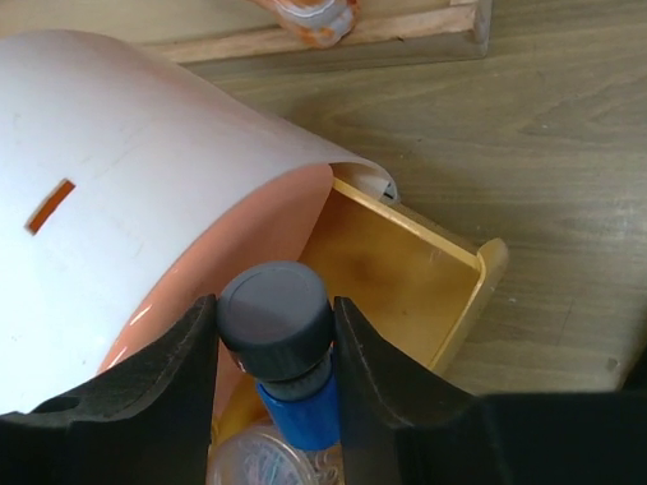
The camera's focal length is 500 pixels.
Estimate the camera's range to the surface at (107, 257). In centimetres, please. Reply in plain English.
The surface at (107, 257) lies at roughly 15.8 centimeters from the camera.
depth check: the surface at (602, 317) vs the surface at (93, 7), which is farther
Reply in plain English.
Between the surface at (602, 317) and the surface at (93, 7), the object deeper in the scene is the surface at (93, 7).
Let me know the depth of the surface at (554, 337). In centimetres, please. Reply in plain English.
Looking through the camera, the surface at (554, 337) is about 32.5 centimeters away.
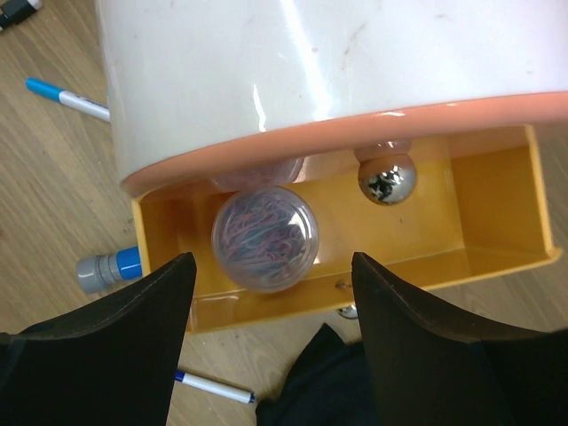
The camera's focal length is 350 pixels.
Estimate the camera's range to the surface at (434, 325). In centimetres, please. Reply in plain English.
The surface at (434, 325) lies at roughly 7.3 centimeters from the camera.
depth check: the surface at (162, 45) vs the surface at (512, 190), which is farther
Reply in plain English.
Between the surface at (162, 45) and the surface at (512, 190), the object deeper in the scene is the surface at (512, 190).
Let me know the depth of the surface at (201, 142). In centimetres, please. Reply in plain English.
Looking through the camera, the surface at (201, 142) is about 10.3 centimeters away.
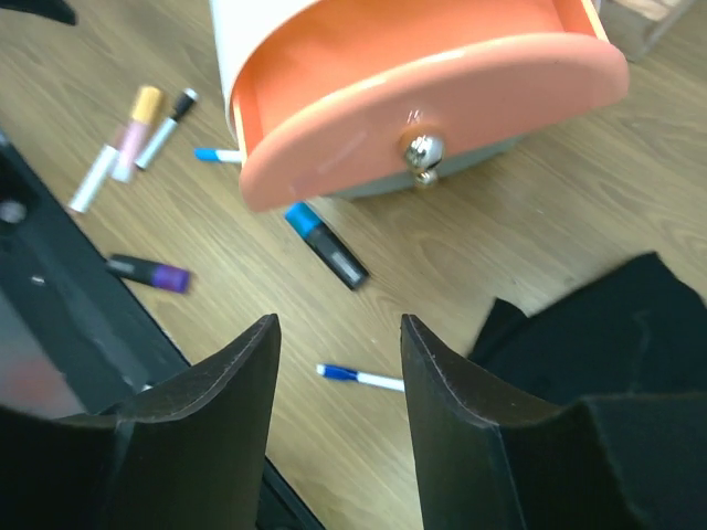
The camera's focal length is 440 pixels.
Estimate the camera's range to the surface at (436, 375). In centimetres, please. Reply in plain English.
The surface at (436, 375) lies at roughly 9.1 centimeters from the camera.
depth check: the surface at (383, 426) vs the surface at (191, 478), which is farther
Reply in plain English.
Between the surface at (383, 426) and the surface at (191, 478), the object deeper in the scene is the surface at (383, 426).
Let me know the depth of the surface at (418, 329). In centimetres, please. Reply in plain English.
Looking through the camera, the surface at (418, 329) is about 12.6 centimeters away.
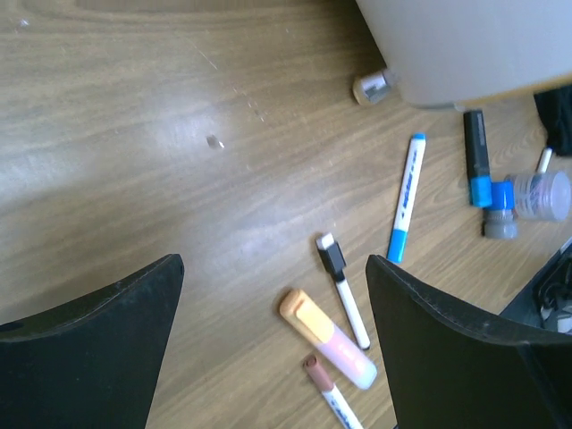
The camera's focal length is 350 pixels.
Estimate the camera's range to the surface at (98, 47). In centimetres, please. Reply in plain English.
The surface at (98, 47) lies at roughly 18.7 centimeters from the camera.
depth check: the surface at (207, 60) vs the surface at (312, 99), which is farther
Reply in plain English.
Between the surface at (207, 60) and the surface at (312, 99), the object deeper in the scene is the surface at (312, 99).
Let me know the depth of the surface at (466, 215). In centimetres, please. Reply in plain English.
Looking through the camera, the surface at (466, 215) is about 39.1 centimeters away.
